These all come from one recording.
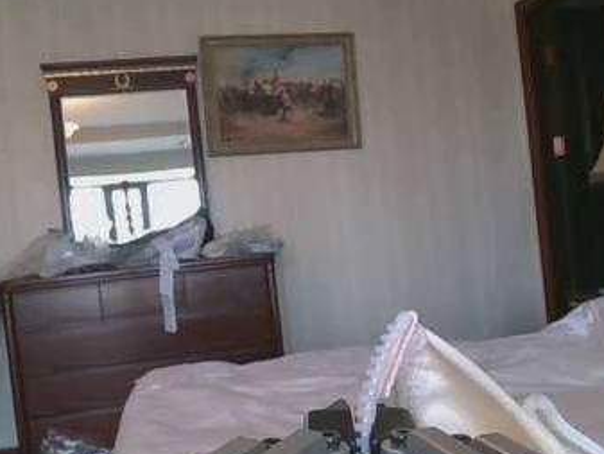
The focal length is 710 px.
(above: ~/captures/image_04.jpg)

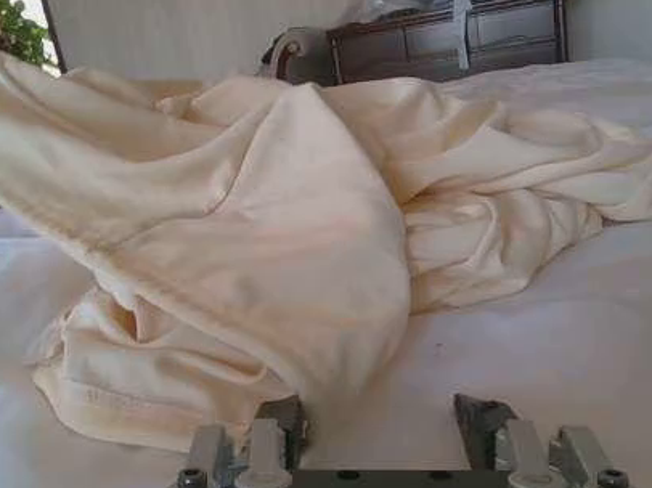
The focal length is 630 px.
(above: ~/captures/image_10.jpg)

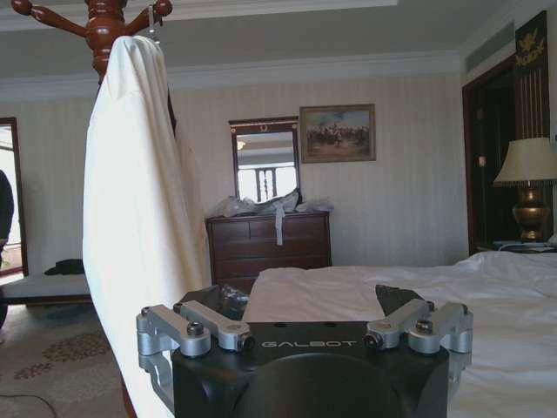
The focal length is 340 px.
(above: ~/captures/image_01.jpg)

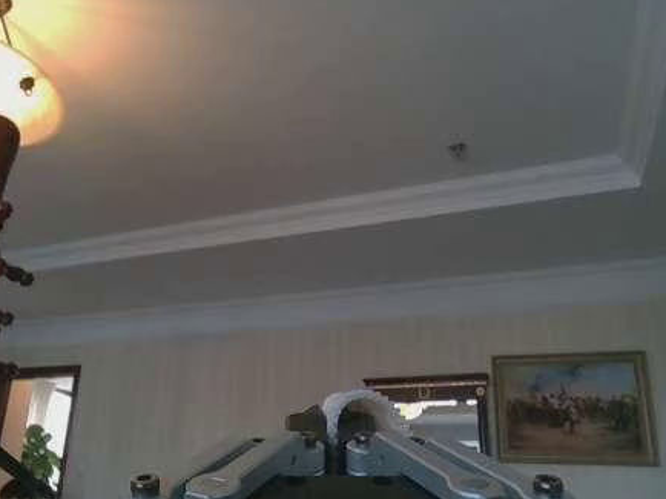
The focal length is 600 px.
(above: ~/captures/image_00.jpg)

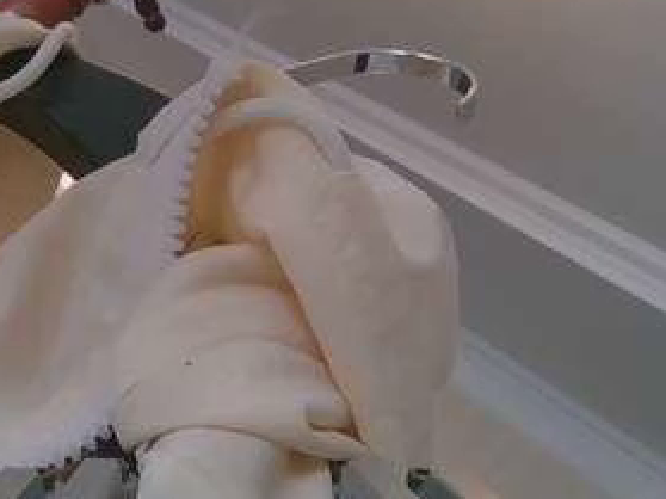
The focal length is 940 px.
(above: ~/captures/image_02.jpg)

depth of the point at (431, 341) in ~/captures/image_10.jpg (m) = 0.27
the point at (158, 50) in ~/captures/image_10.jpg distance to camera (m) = 4.25
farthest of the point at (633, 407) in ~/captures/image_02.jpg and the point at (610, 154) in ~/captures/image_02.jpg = point at (633, 407) in ~/captures/image_02.jpg
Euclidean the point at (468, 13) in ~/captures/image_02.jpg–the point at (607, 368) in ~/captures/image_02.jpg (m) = 1.42
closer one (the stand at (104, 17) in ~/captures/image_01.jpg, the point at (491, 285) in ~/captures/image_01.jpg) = stand at (104, 17) in ~/captures/image_01.jpg
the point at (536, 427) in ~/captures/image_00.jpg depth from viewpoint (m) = 3.40
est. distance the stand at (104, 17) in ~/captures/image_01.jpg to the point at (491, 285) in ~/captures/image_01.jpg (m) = 1.51
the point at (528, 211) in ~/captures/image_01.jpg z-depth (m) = 2.40
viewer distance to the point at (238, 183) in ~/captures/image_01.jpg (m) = 3.72
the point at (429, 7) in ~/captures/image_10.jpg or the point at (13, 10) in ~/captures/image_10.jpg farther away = point at (13, 10) in ~/captures/image_10.jpg
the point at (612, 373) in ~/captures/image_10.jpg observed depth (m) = 0.22
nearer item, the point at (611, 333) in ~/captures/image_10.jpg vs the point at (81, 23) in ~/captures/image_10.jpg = point at (611, 333) in ~/captures/image_10.jpg
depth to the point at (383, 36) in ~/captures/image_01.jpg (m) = 3.26
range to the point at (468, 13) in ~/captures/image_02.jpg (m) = 2.86
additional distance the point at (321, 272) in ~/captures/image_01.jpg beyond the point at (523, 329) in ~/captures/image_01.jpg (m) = 0.87
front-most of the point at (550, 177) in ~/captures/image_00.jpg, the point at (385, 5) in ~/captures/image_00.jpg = point at (385, 5) in ~/captures/image_00.jpg
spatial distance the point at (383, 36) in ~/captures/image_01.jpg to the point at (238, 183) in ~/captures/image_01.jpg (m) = 2.04
